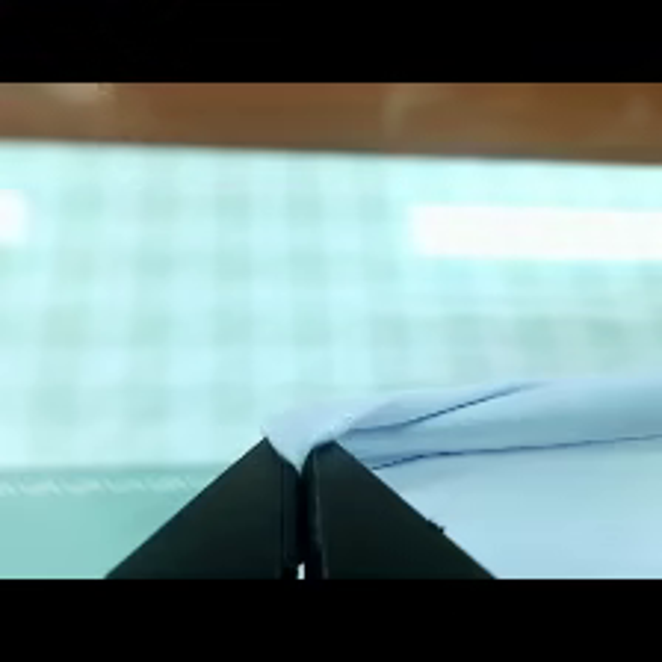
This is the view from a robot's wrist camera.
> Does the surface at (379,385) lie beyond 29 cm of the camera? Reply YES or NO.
YES.
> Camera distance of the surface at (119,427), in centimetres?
The camera is 63.1 cm from the surface at (119,427).
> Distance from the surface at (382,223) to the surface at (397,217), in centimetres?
Roughly 2.0 cm in a straight line.
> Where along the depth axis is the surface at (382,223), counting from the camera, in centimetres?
It's about 78.6 cm away.
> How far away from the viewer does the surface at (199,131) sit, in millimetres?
It's about 815 mm away.
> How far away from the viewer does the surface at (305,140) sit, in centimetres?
I'd say 82.8 cm.
